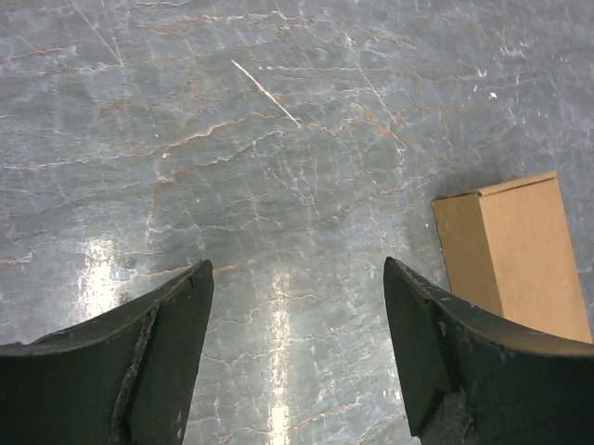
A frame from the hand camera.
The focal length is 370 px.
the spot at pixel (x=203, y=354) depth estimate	24.6 centimetres
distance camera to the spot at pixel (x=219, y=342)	25.0 centimetres
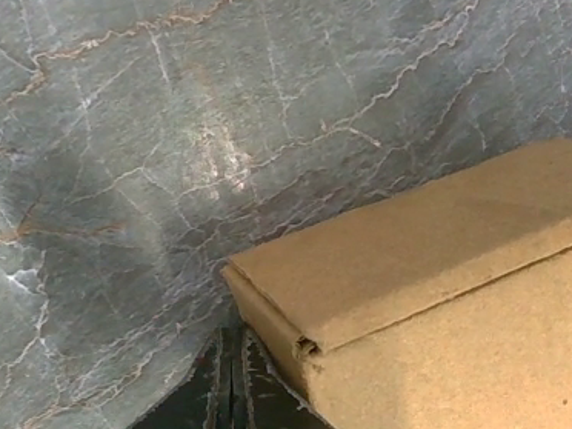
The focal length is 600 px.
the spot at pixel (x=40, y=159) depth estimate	12.6 centimetres
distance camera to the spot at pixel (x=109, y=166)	13.2 centimetres
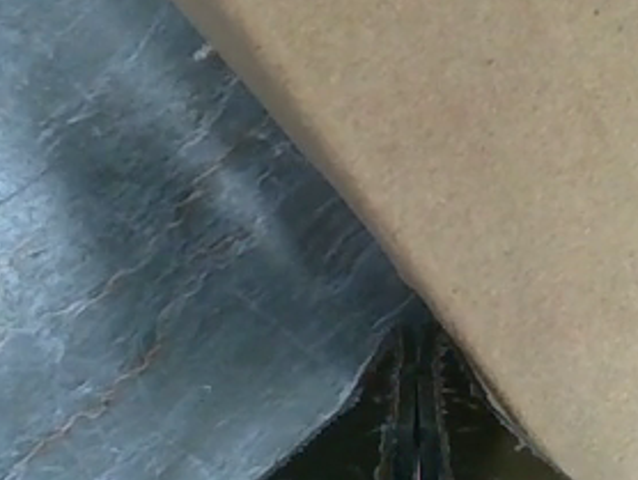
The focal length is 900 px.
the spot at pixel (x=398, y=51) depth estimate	9.0 centimetres
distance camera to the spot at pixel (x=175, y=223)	13.9 centimetres
